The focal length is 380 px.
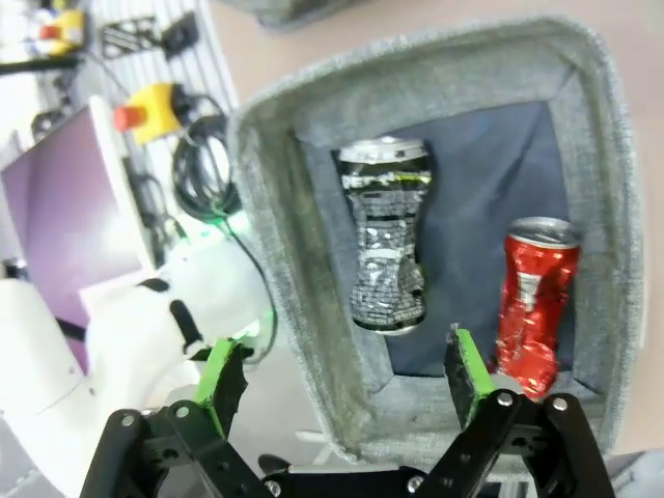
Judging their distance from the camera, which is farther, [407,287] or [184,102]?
[184,102]

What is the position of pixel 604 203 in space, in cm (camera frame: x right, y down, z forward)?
(17.3, -3.3, 19.5)

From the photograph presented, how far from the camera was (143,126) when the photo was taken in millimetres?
478

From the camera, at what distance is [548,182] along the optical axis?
215mm

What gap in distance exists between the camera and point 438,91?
0.225 m

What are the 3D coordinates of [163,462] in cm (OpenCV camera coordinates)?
(-5.0, 6.0, 9.1)

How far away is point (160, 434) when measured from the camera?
0.295 feet

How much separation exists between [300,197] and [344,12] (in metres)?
0.145

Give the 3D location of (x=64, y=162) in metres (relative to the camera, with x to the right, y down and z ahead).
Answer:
(-0.507, -0.178, 0.572)

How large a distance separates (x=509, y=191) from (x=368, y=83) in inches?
4.67

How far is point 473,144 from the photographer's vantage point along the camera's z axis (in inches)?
9.11

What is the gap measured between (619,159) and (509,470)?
0.711 feet

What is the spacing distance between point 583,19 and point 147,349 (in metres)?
0.491

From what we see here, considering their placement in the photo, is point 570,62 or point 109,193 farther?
point 109,193

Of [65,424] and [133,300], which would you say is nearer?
[65,424]

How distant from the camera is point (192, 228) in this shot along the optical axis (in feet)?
1.810

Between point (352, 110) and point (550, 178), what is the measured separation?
142 mm

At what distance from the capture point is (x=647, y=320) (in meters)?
0.211

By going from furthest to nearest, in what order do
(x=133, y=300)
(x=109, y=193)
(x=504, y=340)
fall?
(x=109, y=193), (x=133, y=300), (x=504, y=340)

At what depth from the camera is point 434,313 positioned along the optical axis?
29.0 cm

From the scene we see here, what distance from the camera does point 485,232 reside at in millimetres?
250

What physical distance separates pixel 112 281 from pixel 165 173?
23.9 cm

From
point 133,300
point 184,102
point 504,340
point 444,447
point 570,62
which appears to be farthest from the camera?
point 184,102
